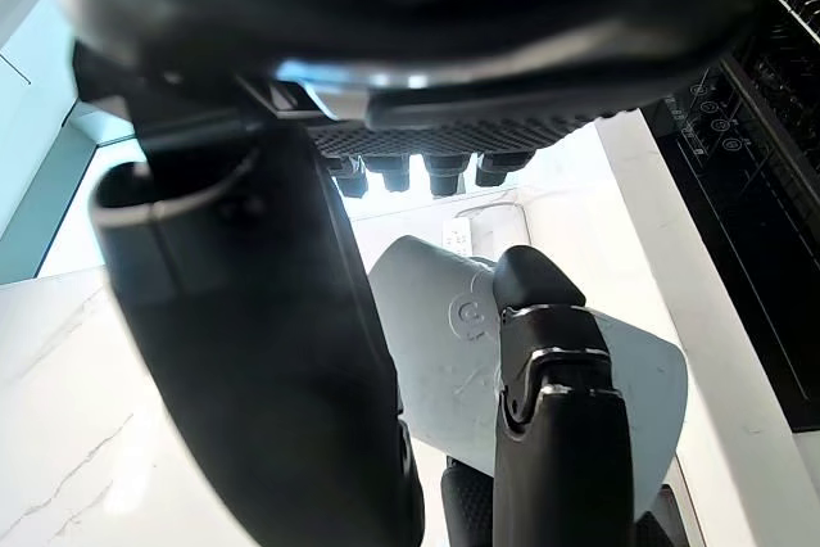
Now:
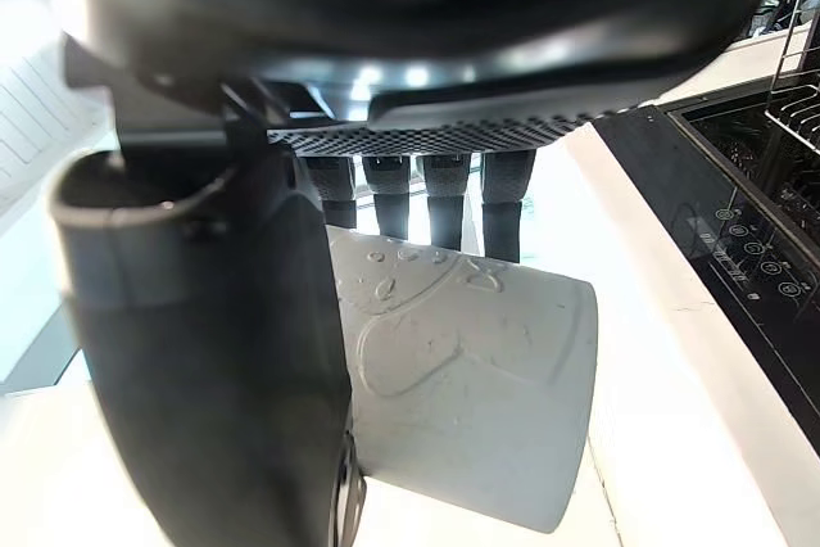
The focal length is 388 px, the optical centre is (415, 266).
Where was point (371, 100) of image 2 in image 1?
on the gripper
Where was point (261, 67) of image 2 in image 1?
on the gripper
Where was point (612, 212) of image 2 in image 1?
hidden
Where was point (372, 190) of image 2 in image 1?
out of view
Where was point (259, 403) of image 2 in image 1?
on the gripper
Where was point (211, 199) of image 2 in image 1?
on the gripper
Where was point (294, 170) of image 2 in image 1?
on the gripper
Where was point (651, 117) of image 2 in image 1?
out of view
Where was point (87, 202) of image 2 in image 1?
on the gripper
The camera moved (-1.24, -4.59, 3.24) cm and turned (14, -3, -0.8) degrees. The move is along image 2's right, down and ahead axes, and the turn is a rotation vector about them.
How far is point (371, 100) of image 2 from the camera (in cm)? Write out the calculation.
Match in image 1: it moves with the camera, so can't triangulate
Depth ≈ 6.0 cm
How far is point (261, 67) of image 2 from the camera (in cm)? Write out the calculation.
Match in image 1: it moves with the camera, so can't triangulate
Depth ≈ 5.0 cm
